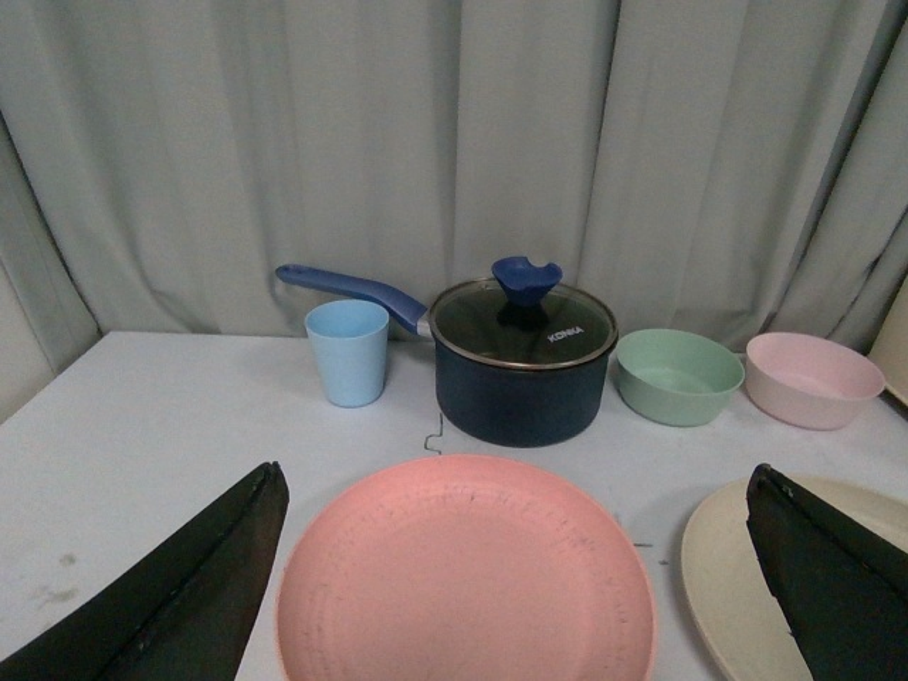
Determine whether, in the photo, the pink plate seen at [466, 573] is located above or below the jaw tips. below
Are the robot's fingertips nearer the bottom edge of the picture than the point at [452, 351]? yes
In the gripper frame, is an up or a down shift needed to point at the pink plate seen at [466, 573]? down
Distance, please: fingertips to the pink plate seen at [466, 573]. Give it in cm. roughly 30.9 cm
